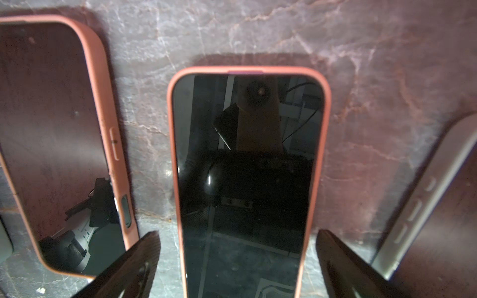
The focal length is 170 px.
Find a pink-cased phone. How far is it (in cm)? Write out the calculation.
Position in the image: (247, 168)
Endpoints: (173, 181), (318, 181)
Size in the image = 318 - 173 = 145 px
Real size ≈ 8.1 cm
Distance = focal length · real size / size in the image = 170 · 8.1 / 145 = 9.5 cm
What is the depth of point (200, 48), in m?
0.08
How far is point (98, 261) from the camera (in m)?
0.12
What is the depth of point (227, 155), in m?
0.09
